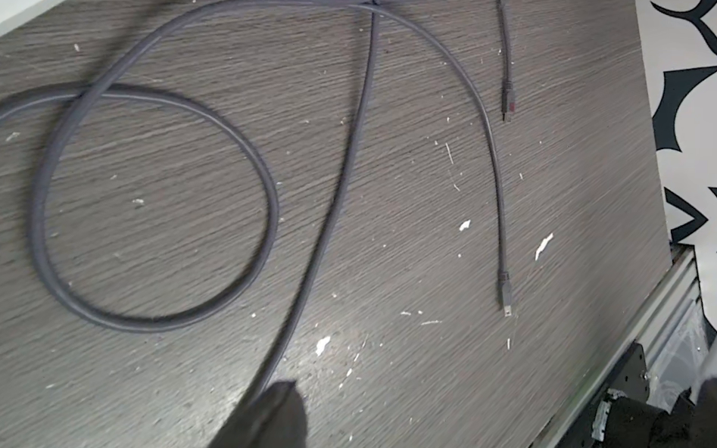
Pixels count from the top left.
(1) Looking at this photo, is the surface at (215, 272) farther from the camera than the surface at (709, 119)? (Y/N)
Solution: N.
(2) Let me check the distance from the surface at (74, 143) to the surface at (215, 272). Reply in plain English.
Solution: The actual distance between the surface at (74, 143) and the surface at (215, 272) is close to 9 centimeters.
(3) how far away is the surface at (154, 273) from the surface at (18, 315)
Reply in plain English.
Solution: Measured in 3D, the distance from the surface at (18, 315) to the surface at (154, 273) is 5 centimeters.
(4) Which is at less depth: the surface at (154, 273) or the surface at (479, 423)? Reply in plain English.
Solution: Checking the surface at (154, 273) against the surface at (479, 423), the one with less depth is the surface at (154, 273).
(5) how far away is the surface at (49, 147) from the surface at (479, 423)
Reply in plain English.
Solution: Taking depth into account, the surface at (479, 423) and the surface at (49, 147) are 35 centimeters apart.
(6) So is the surface at (74, 143) further from the camera than 10 centimeters, would you say? (Y/N)
Solution: Y.
(7) How far is the surface at (49, 147) from where the picture was taken? Reply in plain English.
Solution: Seen from the camera, the surface at (49, 147) lies at a depth of 26 centimeters.
(8) What depth does the camera see the surface at (18, 315) at? Reply in plain English.
Solution: Looking through the camera, the surface at (18, 315) is about 26 centimeters away.
